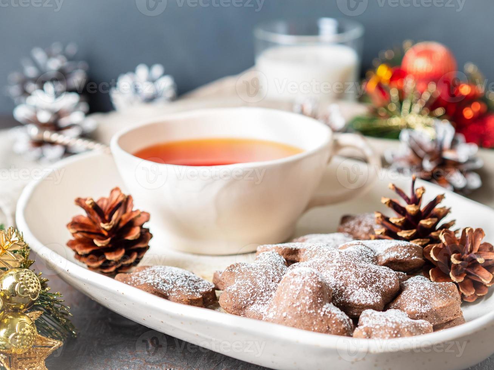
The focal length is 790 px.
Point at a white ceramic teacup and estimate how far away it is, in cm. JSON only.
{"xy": [231, 186], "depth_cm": 37.5}
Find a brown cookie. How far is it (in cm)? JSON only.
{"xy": [353, 278], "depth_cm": 32.5}
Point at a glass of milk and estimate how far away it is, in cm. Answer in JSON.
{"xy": [309, 59], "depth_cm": 65.4}
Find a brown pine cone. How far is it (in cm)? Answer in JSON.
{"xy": [109, 234], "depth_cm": 37.8}
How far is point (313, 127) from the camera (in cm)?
42.9
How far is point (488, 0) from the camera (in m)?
0.681
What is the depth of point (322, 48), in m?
0.657
